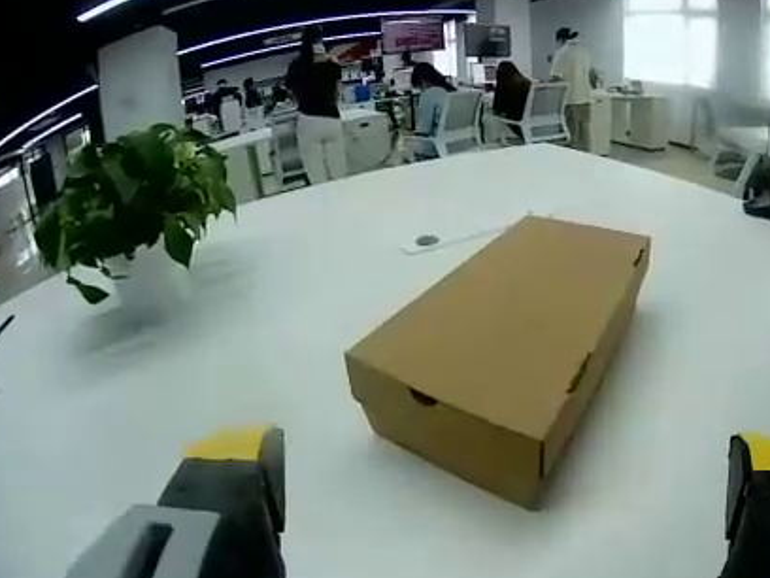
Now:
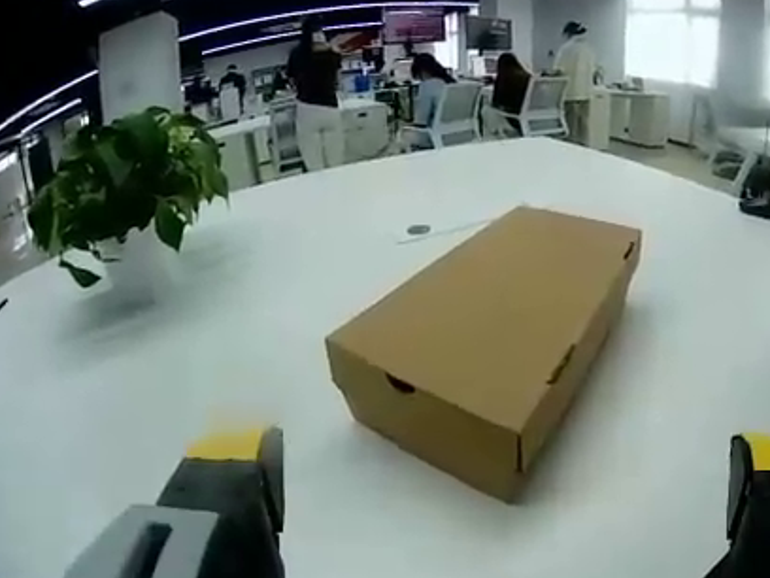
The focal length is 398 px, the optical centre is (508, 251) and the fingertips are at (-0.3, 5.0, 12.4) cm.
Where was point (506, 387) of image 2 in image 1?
[527, 396]
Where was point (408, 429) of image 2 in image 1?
[429, 440]
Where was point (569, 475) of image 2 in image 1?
[584, 480]
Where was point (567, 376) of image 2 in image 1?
[584, 385]
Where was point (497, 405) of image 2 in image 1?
[519, 414]
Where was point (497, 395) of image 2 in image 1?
[518, 405]
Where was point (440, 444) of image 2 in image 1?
[462, 454]
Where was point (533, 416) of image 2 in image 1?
[554, 425]
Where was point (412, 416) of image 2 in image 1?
[433, 427]
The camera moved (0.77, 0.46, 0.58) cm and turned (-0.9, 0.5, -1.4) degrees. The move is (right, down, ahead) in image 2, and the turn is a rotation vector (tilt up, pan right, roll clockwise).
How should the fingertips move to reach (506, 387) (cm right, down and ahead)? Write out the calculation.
Match in image 1: (527, 396)
Lens distortion: small
Corrected for the turn = (527, 396) rotated by (0.9, -0.5, 1.4) degrees = (520, 389)
Parallax in x = 520 - 506 = 14 px
Pixels from centre = 520 - 508 = 12 px
Depth = (focal length * move right - pixels from centre * move ahead) / parallax = (398 * 0.77 - 12 * 0.58) / 14 = (306.46 - 6.96) / 14 = 299.5 / 14 = 21.4 cm
Right of the camera: about -0.1 cm
Down from the camera: about 7.6 cm
Offset = (right, down, depth) - fingertips = (-0.1, 7.6, 21.4) - (-0.3, 5.0, 12.4) = (0.2, 2.6, 9.0) cm
If I closed now, would that point be between the fingertips? no
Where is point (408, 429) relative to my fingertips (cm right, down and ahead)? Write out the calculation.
Match in image 1: (429, 440)
Lens distortion: too large to triangulate
Estimated depth: about 24.7 cm
Right of the camera: about -6.8 cm
Down from the camera: about 12.2 cm
Offset = (right, down, depth) - fingertips = (-6.8, 12.2, 24.7) - (-0.3, 5.0, 12.4) = (-6.5, 7.2, 12.3) cm
If I closed now, would that point be between the fingertips? no
